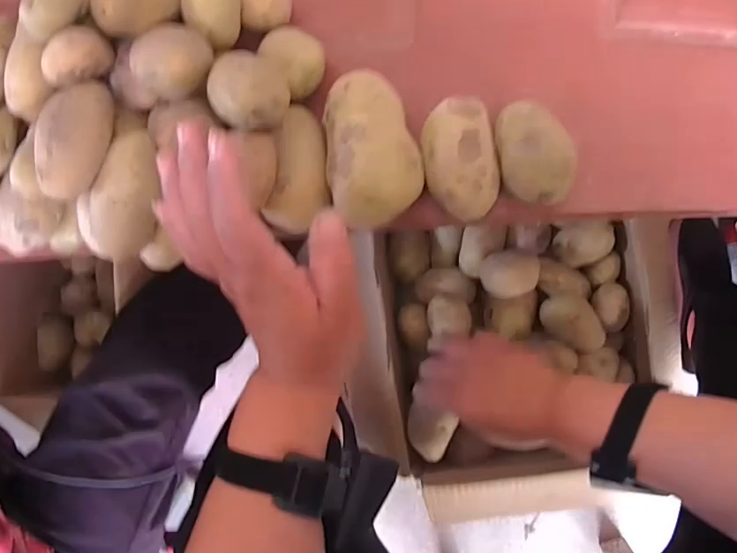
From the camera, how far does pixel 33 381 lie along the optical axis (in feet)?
2.339

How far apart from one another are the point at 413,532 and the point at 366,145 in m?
0.666

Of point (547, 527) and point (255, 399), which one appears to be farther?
point (547, 527)

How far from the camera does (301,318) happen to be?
284mm

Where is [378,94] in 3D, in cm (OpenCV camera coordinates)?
(0.5, -12.5, 36.1)

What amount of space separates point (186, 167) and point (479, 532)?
0.732 meters

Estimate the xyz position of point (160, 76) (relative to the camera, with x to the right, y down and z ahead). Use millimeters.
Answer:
(-139, -129, 322)

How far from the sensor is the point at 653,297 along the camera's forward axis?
523 millimetres

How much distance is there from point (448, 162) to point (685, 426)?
0.236 meters

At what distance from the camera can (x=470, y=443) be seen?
21.17 inches

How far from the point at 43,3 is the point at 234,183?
22.2 centimetres

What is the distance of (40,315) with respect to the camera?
29.65 inches

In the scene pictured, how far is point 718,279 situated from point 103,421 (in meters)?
0.828

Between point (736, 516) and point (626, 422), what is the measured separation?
0.342 feet

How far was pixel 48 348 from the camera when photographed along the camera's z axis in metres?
0.745

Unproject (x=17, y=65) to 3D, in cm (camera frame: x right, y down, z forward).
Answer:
(-27.1, -15.6, 32.7)

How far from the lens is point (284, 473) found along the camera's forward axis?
0.302m

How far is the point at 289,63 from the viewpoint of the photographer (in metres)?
0.369

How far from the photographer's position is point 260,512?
0.294 metres
